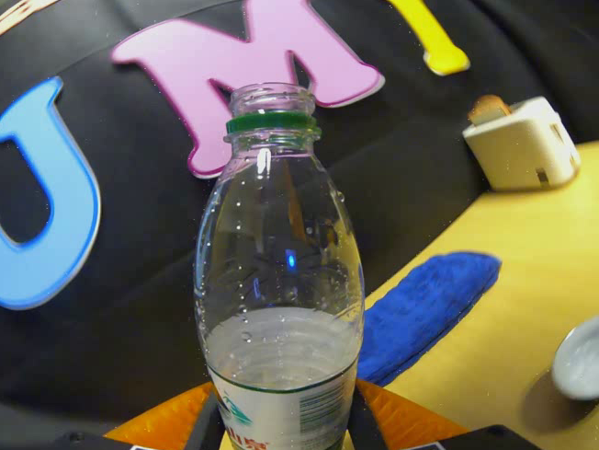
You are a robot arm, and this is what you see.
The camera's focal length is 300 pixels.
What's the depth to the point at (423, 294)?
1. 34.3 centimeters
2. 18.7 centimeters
1
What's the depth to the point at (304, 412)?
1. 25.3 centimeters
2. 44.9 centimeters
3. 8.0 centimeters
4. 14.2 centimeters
3
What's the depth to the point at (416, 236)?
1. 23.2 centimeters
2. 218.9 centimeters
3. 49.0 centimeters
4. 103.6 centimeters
3
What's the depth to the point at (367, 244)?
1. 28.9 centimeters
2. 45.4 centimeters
2
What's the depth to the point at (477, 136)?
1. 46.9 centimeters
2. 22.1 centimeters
1
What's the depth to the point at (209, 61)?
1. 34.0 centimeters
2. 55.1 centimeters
1
